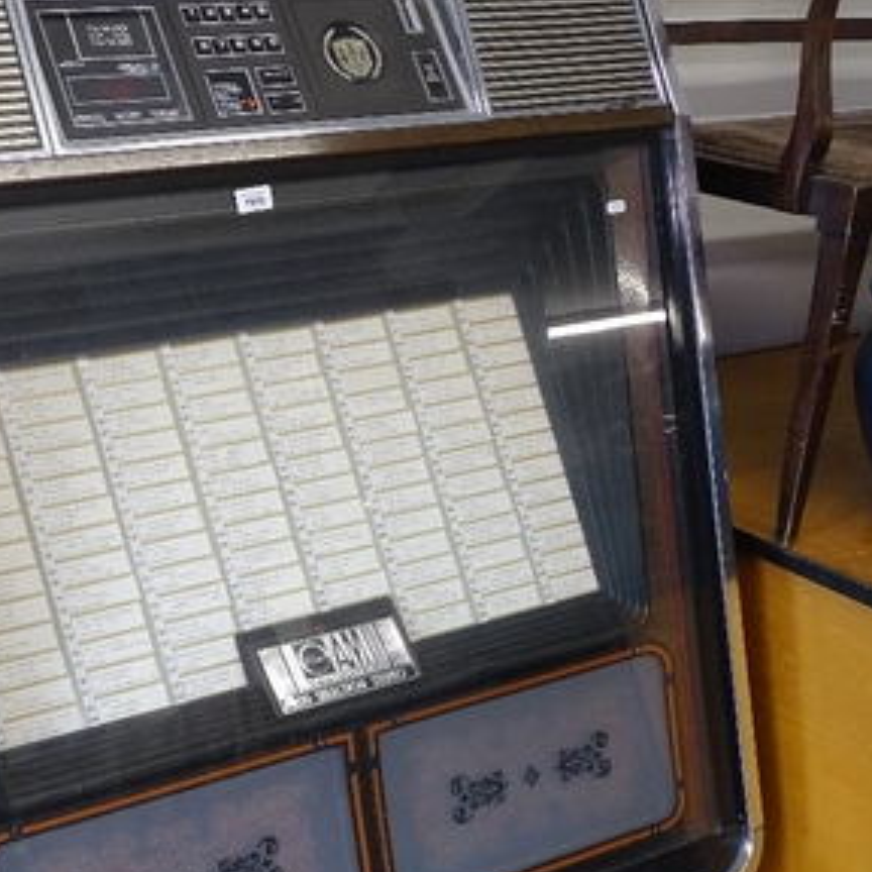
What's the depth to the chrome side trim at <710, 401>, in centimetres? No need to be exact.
About 239 cm.
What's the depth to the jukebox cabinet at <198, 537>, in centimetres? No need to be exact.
About 221 cm.
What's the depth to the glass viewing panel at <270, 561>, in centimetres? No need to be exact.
About 224 cm.
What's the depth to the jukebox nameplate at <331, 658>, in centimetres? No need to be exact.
About 224 cm.
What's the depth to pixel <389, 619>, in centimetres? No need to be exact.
About 228 cm.
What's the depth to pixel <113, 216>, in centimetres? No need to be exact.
About 209 cm.
